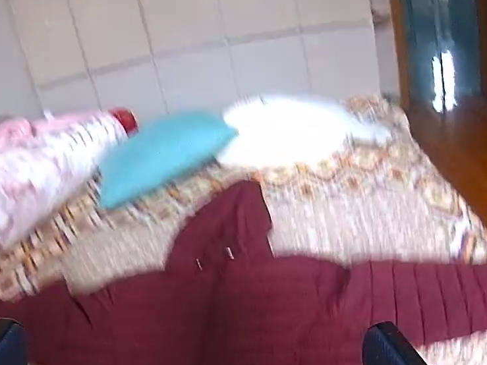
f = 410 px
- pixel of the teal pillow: (167,153)
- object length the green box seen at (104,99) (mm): not in this picture
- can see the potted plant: no
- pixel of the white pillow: (295,127)
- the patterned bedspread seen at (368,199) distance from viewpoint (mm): 818
